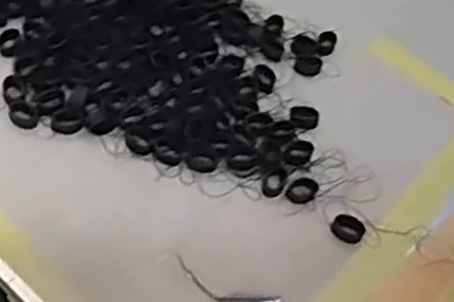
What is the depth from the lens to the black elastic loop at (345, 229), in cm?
48.3
